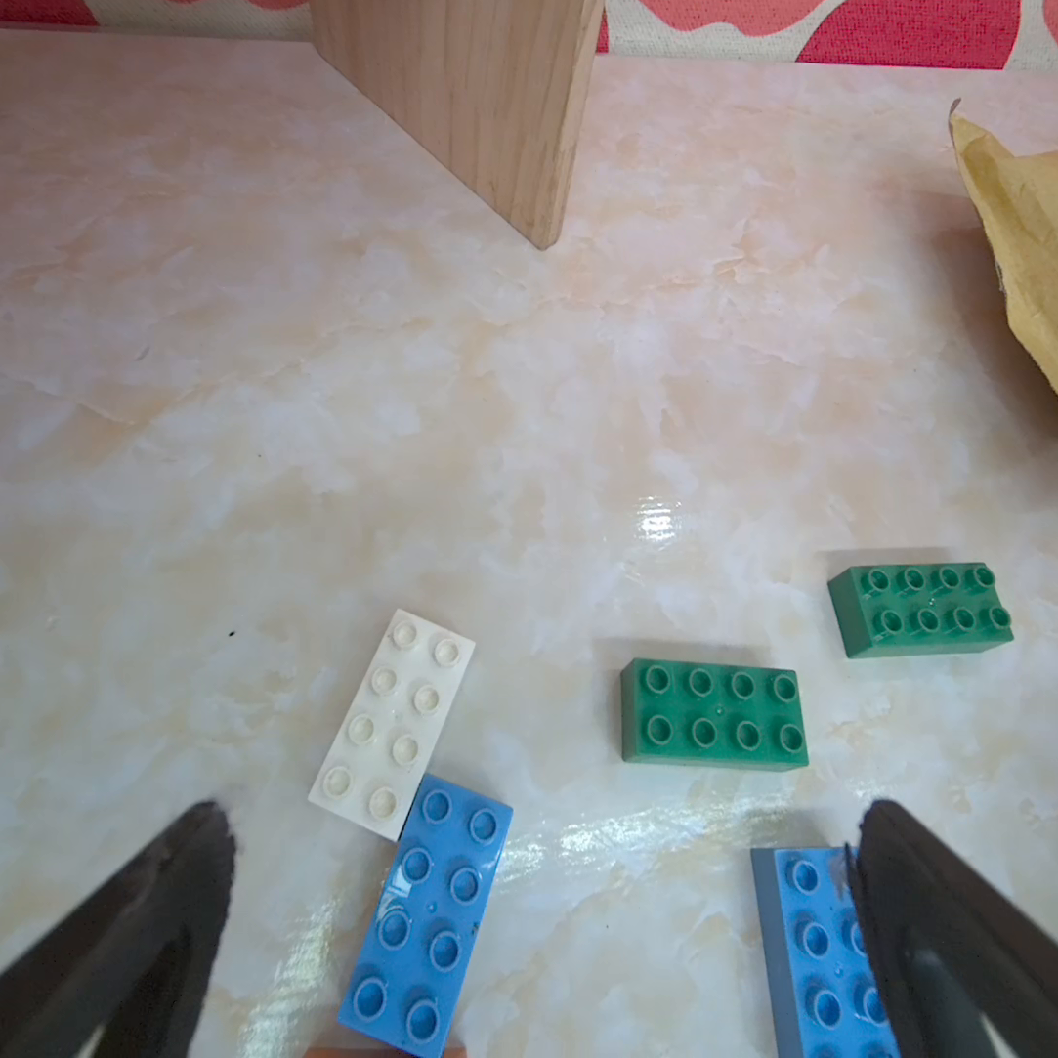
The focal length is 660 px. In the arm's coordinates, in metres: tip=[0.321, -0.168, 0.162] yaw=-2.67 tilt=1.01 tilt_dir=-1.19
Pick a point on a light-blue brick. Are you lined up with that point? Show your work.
Light-blue brick: at (431, 915)
Where the gripper would land if it went straight down: (492, 852)
Gap right in the picture ≈ -0.018 m
Gap up in the picture ≈ -0.016 m
Picture right, in the arm's axes = (cos(yaw), sin(yaw)) = (cos(-2.67), sin(-2.67)) = (-0.891, -0.454)
Picture up, in the arm's axes = (-sin(yaw), cos(yaw)) = (0.454, -0.891)
Move = gap right * picture right + gap up * picture up = -0.018 * (-0.891, -0.454) + (-0.016) * (0.454, -0.891) = (0.009, 0.022) m
Target = tip + move = (0.321, -0.168) + (0.009, 0.022) = (0.330, -0.146) m
Length of the move = sqrt(0.009^2 + 0.022^2) = 0.024 m
Lined up (within 0.02 m)? 0.024 >= 0.02, so no
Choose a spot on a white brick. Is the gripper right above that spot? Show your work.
White brick: at (395, 724)
Where the gripper would land if it went straight down: (492, 852)
Gap right in the picture ≈ -0.035 m
Gap up in the picture ≈ 0.036 m
Picture right, in the arm's axes = (cos(yaw), sin(yaw)) = (cos(-2.67), sin(-2.67)) = (-0.891, -0.454)
Picture up, in the arm's axes = (-sin(yaw), cos(yaw)) = (0.454, -0.891)
Move = gap right * picture right + gap up * picture up = -0.035 * (-0.891, -0.454) + 0.036 * (0.454, -0.891) = (0.048, -0.016) m
Target = tip + move = (0.321, -0.168) + (0.048, -0.016) = (0.369, -0.184) m
Length of the move = sqrt(0.048^2 + (-0.016)^2) = 0.051 m
Lined up (within 0.02 m)? 0.051 >= 0.02, so no
